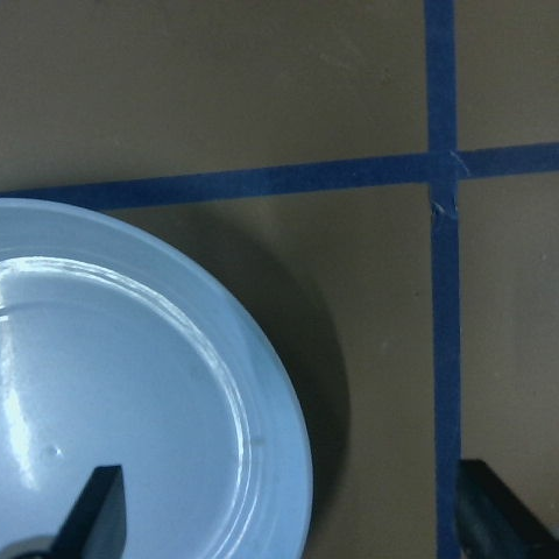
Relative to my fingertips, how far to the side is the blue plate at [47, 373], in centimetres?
8.9 to the left

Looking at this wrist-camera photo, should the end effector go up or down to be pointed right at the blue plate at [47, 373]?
up

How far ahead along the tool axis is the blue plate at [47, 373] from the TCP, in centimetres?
4.8

